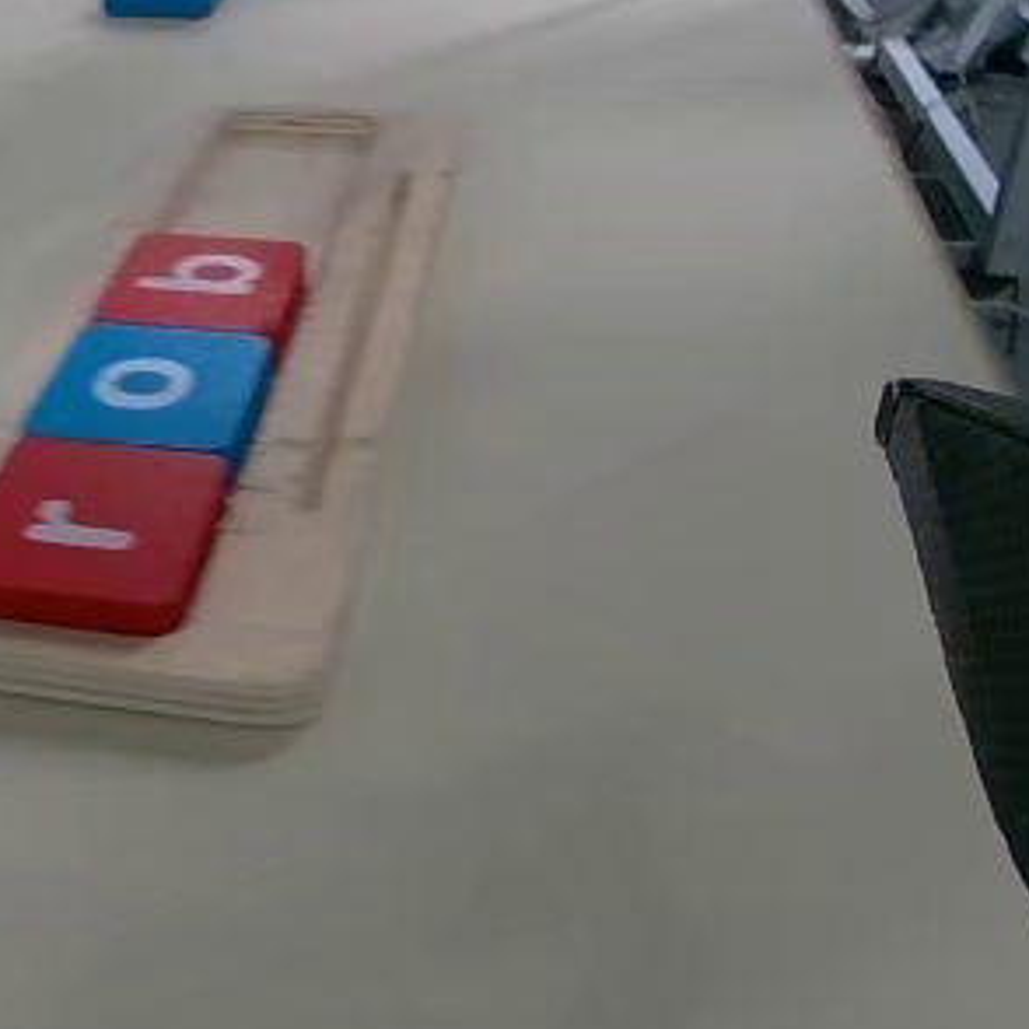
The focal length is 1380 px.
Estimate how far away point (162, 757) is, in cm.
15.5
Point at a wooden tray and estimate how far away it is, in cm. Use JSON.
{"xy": [334, 183], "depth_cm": 27.1}
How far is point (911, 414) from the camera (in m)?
0.099
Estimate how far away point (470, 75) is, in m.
0.328
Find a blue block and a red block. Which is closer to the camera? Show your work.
Blue block: at (138, 386), depth ≈ 19.7 cm
Red block: at (85, 537), depth ≈ 17.0 cm
Comparison: 17.0 < 19.7
Answer: red block
